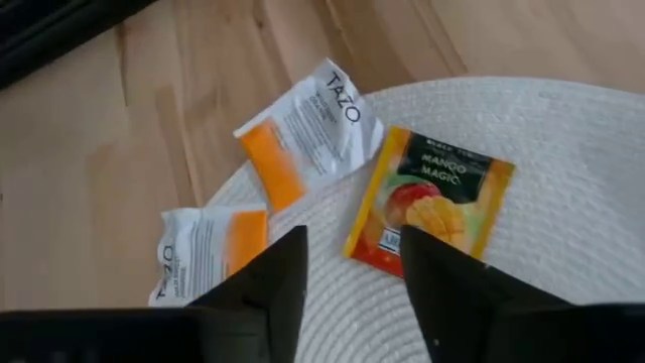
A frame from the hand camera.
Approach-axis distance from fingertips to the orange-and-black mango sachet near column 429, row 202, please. Something like 65 mm.
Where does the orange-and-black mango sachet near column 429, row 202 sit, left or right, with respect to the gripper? Should be right.
